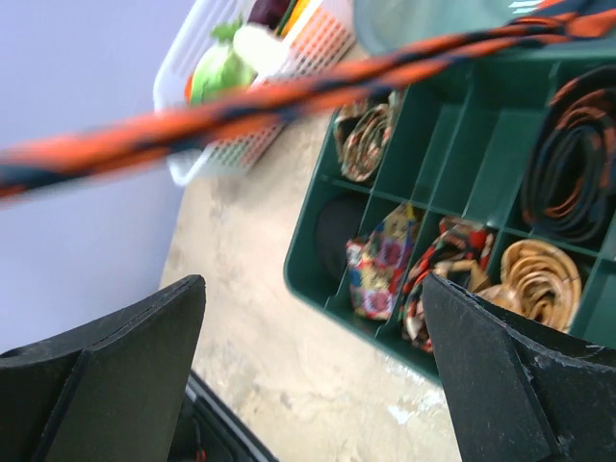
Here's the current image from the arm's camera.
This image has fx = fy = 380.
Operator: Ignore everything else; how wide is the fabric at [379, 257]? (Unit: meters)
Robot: The width of the fabric at [379, 257] is 0.053 m.
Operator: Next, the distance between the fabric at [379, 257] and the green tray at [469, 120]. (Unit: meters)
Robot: The distance from the fabric at [379, 257] to the green tray at [469, 120] is 0.134 m.
